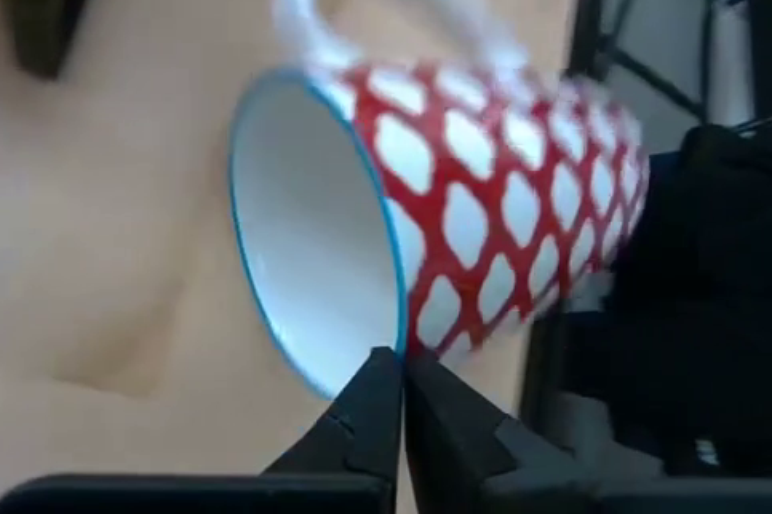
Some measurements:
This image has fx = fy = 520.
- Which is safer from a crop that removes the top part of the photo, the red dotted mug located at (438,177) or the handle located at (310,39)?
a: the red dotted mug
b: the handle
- a
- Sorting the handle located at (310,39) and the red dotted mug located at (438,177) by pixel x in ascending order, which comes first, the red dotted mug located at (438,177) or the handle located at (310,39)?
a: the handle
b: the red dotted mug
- a
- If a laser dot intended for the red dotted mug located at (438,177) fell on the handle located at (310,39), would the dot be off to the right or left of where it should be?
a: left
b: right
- a
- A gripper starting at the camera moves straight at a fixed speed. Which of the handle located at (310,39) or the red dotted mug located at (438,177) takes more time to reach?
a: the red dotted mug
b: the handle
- b
